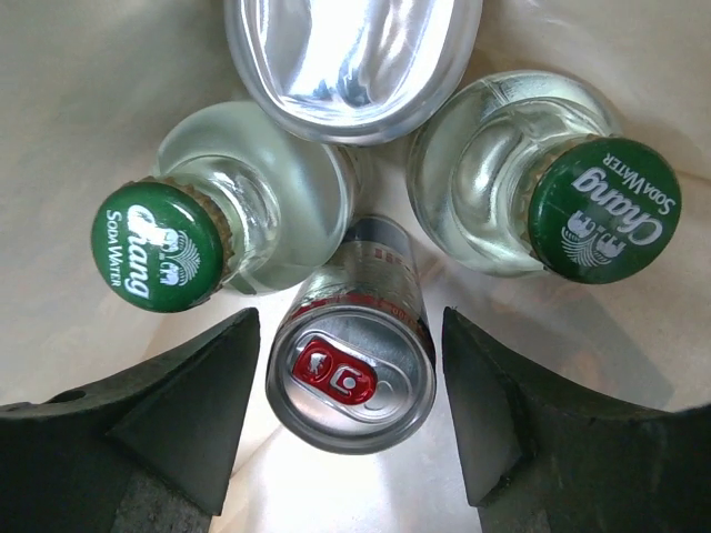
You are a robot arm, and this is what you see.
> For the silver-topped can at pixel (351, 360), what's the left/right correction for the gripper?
0.2 cm right.
